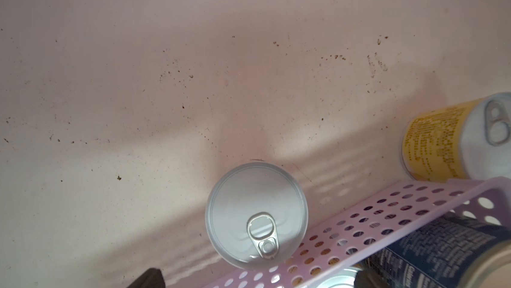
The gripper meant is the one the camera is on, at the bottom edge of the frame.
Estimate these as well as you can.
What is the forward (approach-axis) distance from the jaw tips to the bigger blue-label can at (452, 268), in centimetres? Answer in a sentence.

The bigger blue-label can at (452, 268) lies ahead of the gripper tips, along the gripper axis, by 1.3 centimetres.

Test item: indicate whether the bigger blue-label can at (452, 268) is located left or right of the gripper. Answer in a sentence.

From the hand's current position, the bigger blue-label can at (452, 268) is to the right.

